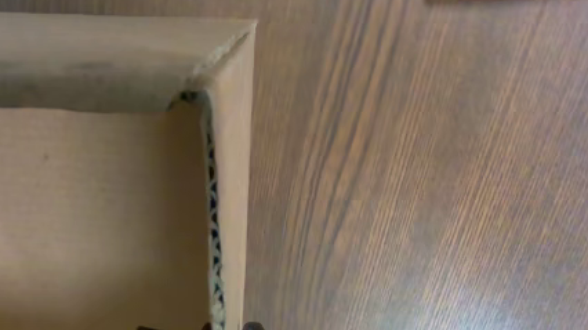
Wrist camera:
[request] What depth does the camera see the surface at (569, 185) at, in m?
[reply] 0.278 metres.
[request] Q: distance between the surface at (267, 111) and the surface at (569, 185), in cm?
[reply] 18.1 centimetres.
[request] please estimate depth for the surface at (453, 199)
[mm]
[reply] 284 millimetres.
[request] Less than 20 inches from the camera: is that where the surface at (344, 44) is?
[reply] Yep.
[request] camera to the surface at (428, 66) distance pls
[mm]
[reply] 265 millimetres.
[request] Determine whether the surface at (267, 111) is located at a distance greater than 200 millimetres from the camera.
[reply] Yep.
